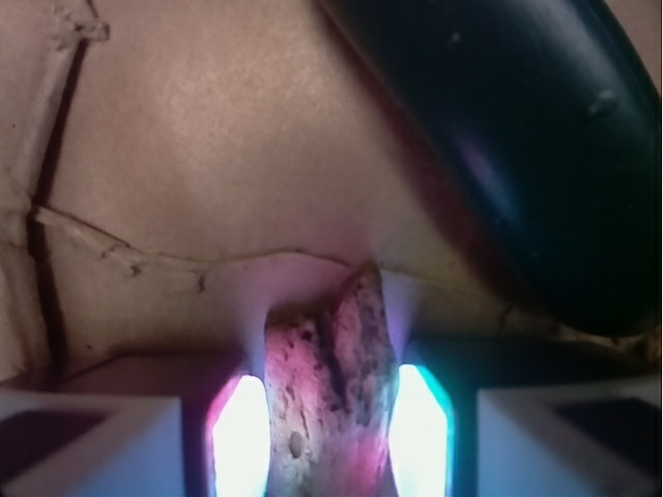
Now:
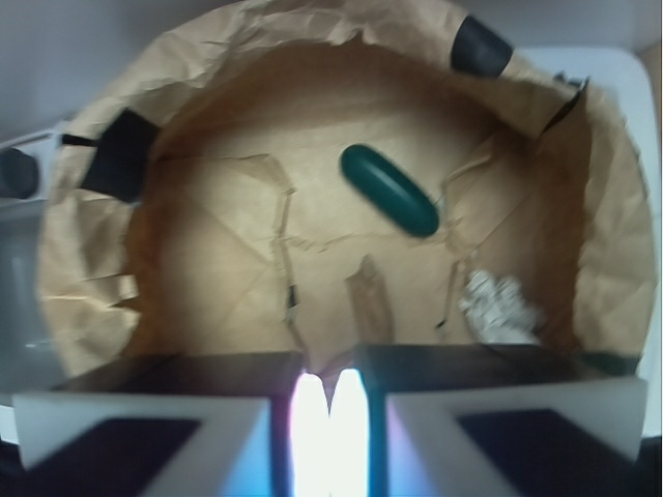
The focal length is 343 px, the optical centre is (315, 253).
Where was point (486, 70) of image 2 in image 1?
moved
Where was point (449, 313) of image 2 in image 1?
out of view
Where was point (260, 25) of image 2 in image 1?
out of view
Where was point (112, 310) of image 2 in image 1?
out of view
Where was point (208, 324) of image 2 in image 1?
out of view
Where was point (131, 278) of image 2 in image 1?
out of view
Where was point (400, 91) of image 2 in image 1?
out of view
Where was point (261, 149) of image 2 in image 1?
out of view
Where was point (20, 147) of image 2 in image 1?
out of view
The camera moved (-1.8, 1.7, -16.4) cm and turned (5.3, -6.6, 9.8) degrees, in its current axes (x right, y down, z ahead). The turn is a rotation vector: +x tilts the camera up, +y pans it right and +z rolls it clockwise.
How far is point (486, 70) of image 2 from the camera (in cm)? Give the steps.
Match in image 1: it moved, so can't triangulate
Depth ≈ 10.4 cm
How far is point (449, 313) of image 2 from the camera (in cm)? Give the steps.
Match in image 1: out of view, so can't triangulate
Depth ≈ 21.7 cm
